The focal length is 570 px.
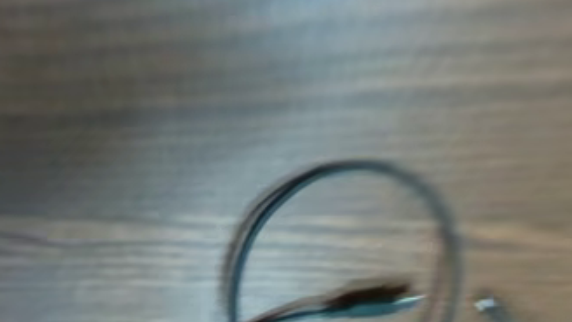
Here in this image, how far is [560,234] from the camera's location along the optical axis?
0.302 metres

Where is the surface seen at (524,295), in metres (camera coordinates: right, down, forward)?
(0.140, 0.079, 0.313)

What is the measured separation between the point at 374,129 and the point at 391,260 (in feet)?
0.235

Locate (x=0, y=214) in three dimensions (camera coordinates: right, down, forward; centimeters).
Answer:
(-11.0, 2.2, 24.1)

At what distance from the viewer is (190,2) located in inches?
8.94

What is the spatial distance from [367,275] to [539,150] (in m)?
0.111

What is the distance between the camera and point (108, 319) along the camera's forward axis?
265 millimetres

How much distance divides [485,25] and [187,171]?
146mm

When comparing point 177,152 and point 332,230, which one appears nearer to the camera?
point 177,152

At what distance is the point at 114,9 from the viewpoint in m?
0.223

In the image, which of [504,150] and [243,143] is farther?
[504,150]

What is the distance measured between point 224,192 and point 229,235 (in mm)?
22

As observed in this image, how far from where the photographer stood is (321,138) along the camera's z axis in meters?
0.255

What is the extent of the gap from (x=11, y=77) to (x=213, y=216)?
9.1 centimetres

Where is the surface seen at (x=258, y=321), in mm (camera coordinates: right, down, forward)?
(-13, 80, 282)

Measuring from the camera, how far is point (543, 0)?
0.252 meters

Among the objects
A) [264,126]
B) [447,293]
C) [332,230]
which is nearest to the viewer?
[264,126]

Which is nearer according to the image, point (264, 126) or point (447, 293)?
point (264, 126)

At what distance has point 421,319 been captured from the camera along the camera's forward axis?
30.3 cm

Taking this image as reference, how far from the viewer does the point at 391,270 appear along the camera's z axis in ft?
0.941

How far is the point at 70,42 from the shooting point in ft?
0.737

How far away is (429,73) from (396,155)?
40 mm

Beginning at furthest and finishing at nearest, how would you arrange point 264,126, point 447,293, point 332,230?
1. point 447,293
2. point 332,230
3. point 264,126
